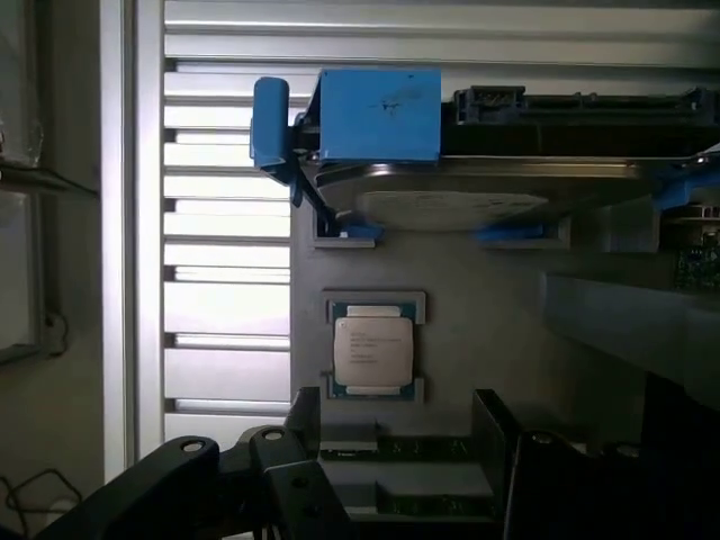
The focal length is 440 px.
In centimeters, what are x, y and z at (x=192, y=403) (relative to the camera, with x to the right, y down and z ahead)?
(-10.0, 7.7, 26.6)

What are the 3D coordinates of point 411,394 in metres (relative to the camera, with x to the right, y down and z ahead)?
(0.028, 0.065, 0.241)

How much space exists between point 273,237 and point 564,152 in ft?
0.605

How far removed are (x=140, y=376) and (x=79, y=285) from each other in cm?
100.1

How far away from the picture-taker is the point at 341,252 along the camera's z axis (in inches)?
9.79

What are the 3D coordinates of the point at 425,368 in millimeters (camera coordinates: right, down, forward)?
(38, 53, 251)

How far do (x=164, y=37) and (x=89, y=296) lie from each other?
3.364ft

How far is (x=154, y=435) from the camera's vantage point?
0.265 metres

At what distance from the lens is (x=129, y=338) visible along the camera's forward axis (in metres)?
0.265

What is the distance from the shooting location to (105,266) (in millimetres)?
258

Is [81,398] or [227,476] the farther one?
[81,398]

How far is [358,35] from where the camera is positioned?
0.249 metres

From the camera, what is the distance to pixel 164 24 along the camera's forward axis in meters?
0.252

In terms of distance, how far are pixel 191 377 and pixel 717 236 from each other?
0.278 metres

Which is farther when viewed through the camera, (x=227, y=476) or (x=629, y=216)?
(x=629, y=216)

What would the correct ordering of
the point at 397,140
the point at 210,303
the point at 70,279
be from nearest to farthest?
the point at 397,140, the point at 210,303, the point at 70,279

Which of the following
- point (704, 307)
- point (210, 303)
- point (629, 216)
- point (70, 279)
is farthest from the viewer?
point (70, 279)

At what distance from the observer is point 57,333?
1087mm

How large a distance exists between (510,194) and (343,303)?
0.131 metres

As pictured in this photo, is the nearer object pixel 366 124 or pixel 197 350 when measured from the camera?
pixel 366 124

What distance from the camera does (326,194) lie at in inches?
5.09

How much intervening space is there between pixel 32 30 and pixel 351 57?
1136mm

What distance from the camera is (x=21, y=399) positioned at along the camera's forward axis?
1.116 m
